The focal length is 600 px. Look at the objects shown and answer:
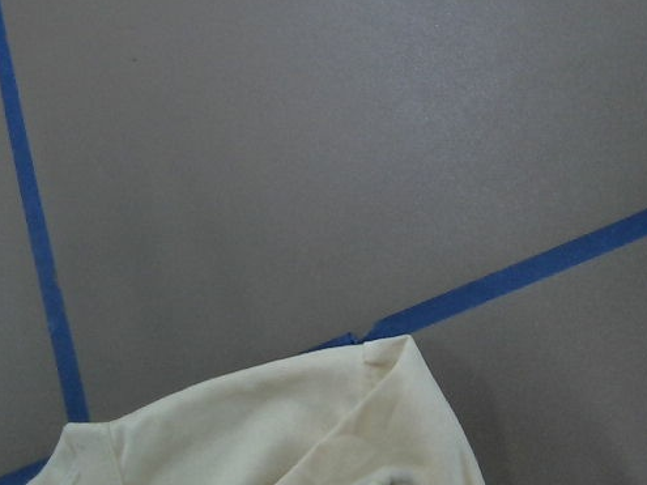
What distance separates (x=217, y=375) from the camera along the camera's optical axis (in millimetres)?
264

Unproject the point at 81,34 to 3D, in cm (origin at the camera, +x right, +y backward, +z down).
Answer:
(-13.7, -33.7, -11.8)

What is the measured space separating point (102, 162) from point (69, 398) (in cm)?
11.7

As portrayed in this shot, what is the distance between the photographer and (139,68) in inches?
12.65

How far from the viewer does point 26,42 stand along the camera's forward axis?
1.127 feet

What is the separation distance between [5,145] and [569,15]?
0.296 metres

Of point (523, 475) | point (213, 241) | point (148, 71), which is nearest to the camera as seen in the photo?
point (523, 475)

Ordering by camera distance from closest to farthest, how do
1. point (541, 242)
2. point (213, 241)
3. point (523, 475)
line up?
point (523, 475) < point (541, 242) < point (213, 241)

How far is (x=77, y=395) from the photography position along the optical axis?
10.81 inches

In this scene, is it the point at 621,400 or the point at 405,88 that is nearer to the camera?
the point at 621,400

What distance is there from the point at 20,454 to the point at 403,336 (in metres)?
0.179

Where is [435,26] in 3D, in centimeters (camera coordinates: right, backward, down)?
(5.5, -29.4, -10.6)

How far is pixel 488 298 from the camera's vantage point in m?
0.252

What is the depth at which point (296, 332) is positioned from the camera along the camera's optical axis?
0.263m

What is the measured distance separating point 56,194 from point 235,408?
14.8cm

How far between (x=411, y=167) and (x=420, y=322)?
0.230 ft

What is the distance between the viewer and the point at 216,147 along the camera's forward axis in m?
0.298

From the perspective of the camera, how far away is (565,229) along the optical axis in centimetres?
25.4

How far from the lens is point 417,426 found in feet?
0.767

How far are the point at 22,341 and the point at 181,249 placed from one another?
0.088 meters

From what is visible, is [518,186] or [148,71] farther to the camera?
[148,71]

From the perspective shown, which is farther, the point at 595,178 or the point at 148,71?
the point at 148,71

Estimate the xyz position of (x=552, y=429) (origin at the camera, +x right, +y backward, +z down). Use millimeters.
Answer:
(87, -233, 71)
